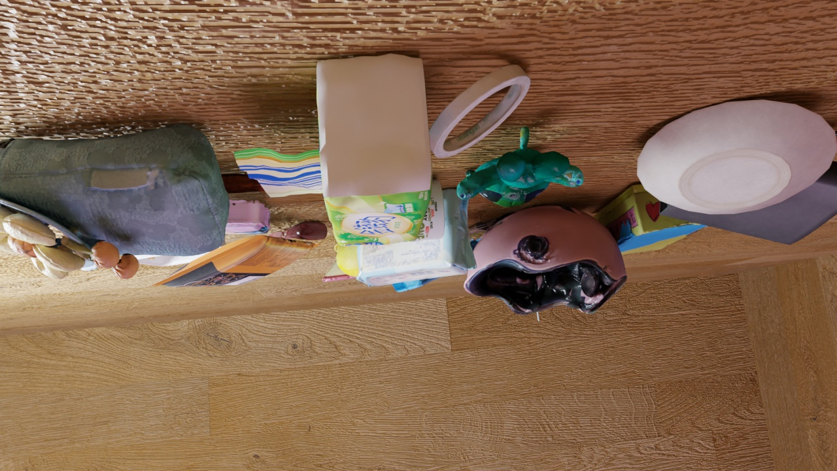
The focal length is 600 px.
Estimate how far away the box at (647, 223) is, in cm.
96.9
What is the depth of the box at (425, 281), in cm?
114.9
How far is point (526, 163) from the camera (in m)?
0.60
